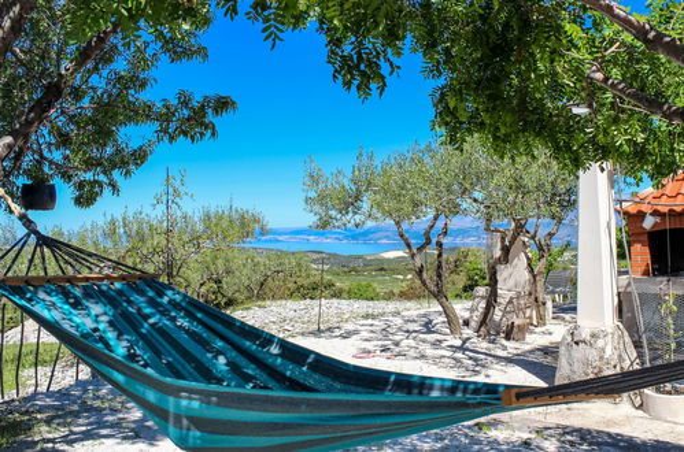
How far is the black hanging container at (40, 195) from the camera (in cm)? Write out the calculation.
Edge pixels: (20, 197), (56, 197)
Real size ≈ 30.5 cm
Size in pixels = 56 − 20 = 36 px
Focal length ≈ 550 px
Distance from the camera = focal length × real size ÷ size in pixels = 550 × 30.5 ÷ 36 = 466.0 cm
